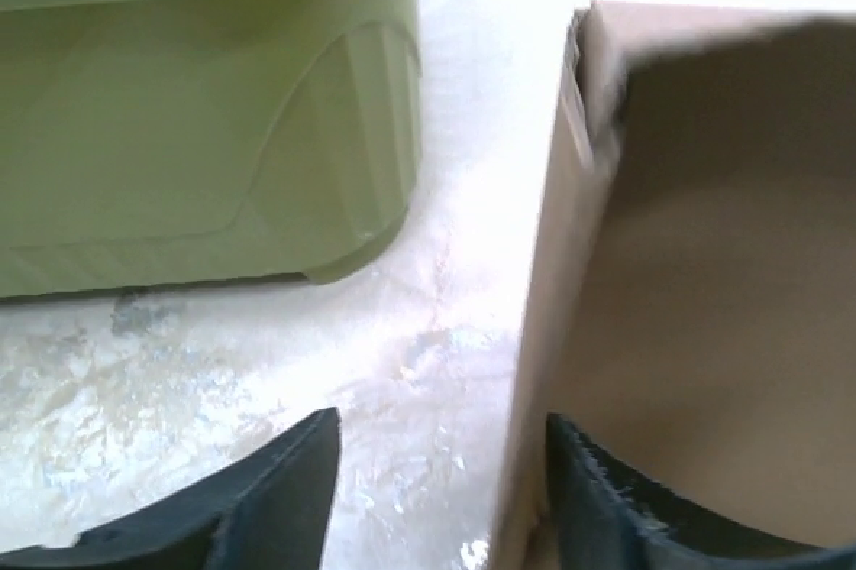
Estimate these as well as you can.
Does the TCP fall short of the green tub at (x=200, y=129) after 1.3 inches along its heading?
yes
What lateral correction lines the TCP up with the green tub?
left by 2.9 inches
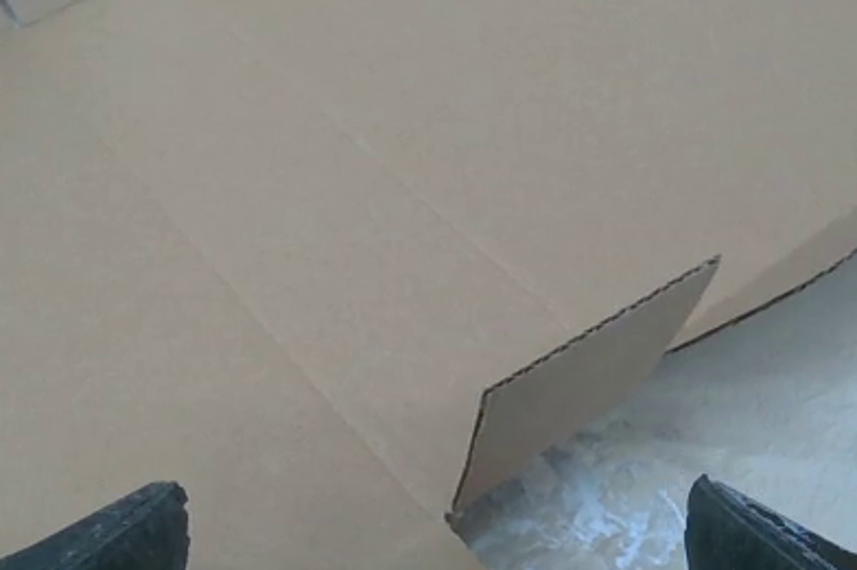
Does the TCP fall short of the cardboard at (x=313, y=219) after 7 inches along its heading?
no
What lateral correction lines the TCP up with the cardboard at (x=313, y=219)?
left by 1.6 inches
